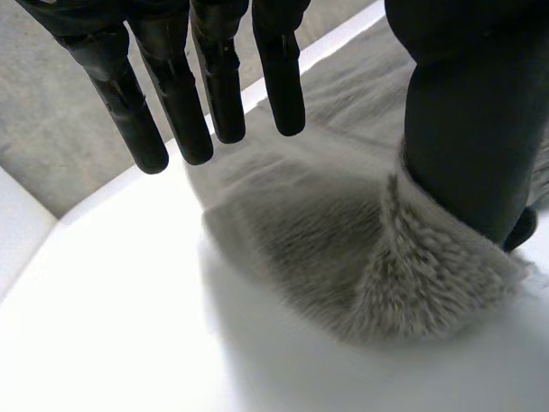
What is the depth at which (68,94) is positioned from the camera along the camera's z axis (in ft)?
1.89

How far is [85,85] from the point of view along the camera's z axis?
1.893 feet

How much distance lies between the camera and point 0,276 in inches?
16.77

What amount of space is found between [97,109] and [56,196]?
0.17m

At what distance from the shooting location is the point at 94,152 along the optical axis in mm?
615

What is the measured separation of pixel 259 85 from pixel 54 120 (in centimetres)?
34.2

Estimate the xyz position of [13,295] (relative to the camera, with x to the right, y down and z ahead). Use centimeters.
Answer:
(-29.8, 10.2, 40.1)

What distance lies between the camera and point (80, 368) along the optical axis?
22.3 centimetres

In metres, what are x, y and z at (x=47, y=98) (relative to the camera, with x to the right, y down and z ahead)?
(-0.363, -0.171, 0.569)

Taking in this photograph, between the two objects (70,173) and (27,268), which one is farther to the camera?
(70,173)

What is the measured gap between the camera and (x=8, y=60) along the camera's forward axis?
0.54 m

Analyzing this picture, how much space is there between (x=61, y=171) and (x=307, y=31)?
1.627ft

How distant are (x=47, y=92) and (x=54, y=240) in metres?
0.24

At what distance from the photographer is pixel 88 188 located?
63.2 centimetres

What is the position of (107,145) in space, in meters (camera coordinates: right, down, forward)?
(-0.290, -0.104, 0.617)

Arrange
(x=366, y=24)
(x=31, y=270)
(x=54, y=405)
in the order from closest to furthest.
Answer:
(x=54, y=405) → (x=31, y=270) → (x=366, y=24)

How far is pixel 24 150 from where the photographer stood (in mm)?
586

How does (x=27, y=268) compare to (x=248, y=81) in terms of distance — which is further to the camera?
(x=248, y=81)

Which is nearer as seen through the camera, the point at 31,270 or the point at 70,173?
the point at 31,270

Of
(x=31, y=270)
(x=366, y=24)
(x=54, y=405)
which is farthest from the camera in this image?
(x=366, y=24)

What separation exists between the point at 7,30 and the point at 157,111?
230mm

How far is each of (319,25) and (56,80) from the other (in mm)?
450

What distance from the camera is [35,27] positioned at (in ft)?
1.75
